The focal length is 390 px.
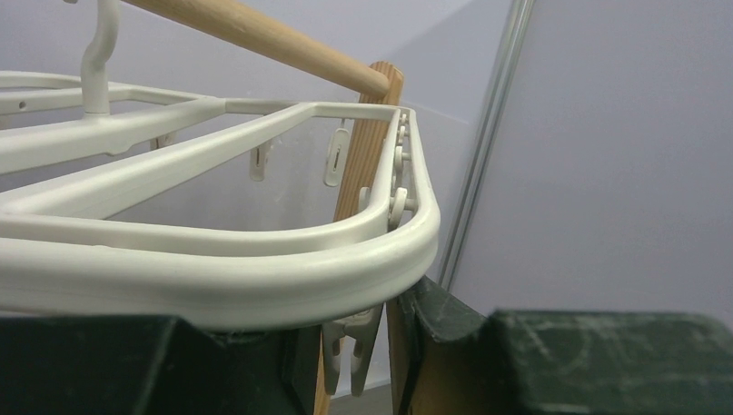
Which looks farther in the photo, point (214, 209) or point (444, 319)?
point (214, 209)

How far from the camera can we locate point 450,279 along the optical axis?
87.5 centimetres

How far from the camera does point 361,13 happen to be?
630mm

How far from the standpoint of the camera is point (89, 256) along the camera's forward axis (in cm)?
7.4

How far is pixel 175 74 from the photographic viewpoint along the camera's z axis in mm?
488

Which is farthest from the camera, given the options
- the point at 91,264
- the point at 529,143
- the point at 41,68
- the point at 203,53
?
the point at 529,143

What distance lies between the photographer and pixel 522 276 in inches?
29.69

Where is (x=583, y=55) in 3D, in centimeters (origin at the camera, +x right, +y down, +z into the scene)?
(39.7, -27.7, 71.8)

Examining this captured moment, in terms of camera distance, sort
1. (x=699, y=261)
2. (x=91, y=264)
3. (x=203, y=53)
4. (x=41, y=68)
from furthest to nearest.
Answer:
1. (x=699, y=261)
2. (x=203, y=53)
3. (x=41, y=68)
4. (x=91, y=264)

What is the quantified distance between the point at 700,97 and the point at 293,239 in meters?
0.72

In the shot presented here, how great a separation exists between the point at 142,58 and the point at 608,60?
728 millimetres

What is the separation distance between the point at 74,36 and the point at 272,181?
11.45 inches

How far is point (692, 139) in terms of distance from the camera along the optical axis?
0.57m

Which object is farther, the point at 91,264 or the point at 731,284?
the point at 731,284

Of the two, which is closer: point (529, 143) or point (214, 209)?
point (214, 209)

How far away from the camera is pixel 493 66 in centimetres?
84.0

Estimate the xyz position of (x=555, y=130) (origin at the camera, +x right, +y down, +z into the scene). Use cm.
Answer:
(35.5, -14.5, 74.1)

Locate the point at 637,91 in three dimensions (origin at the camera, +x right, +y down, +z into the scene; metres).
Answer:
(0.442, -0.190, 0.641)

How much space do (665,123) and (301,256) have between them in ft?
2.36

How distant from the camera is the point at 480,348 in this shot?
0.138ft

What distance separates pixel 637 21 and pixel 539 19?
18.6 cm

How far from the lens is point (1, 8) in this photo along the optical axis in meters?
0.39

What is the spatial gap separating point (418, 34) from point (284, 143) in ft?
1.07
